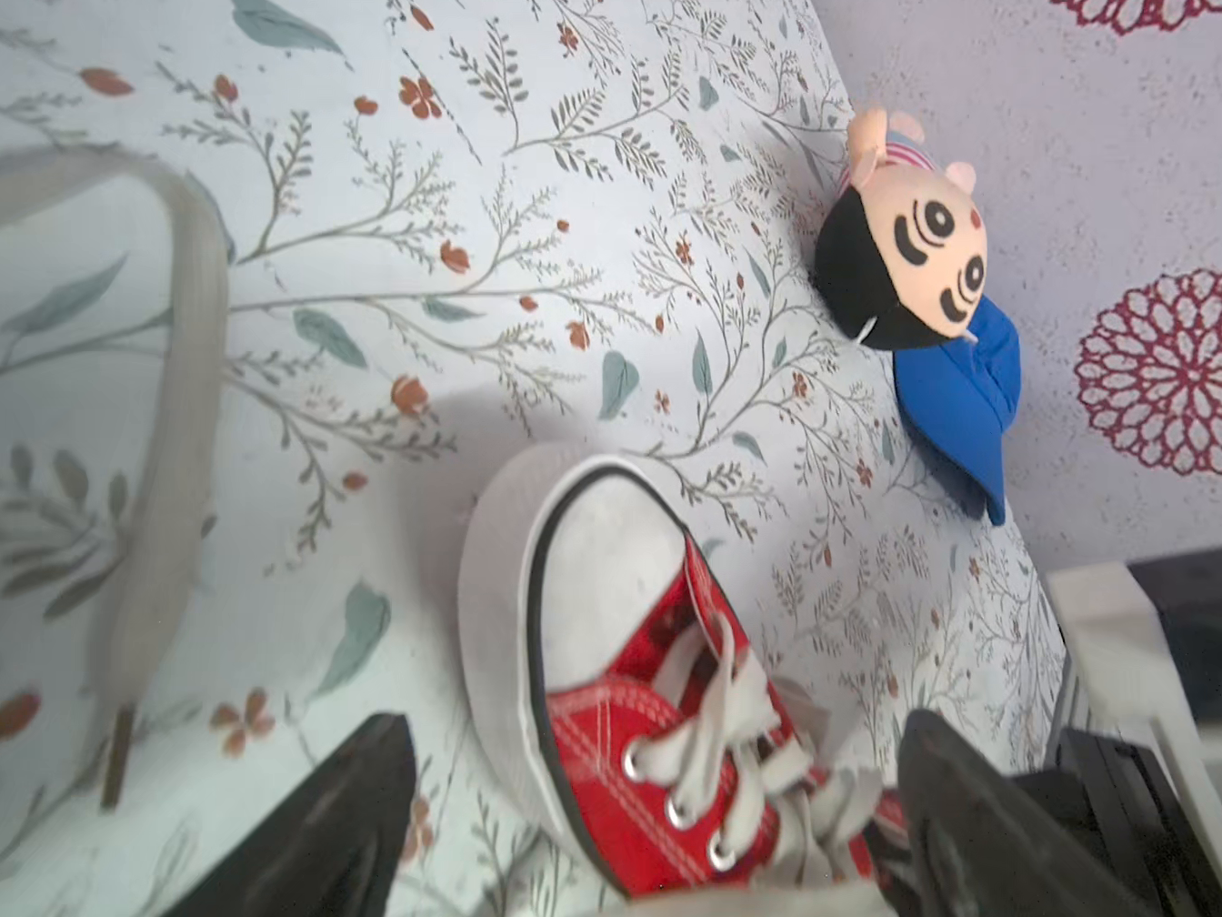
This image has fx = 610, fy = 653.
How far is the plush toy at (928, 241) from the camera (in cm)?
38.8
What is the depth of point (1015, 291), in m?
0.61
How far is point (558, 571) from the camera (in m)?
0.15
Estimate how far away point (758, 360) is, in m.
0.32
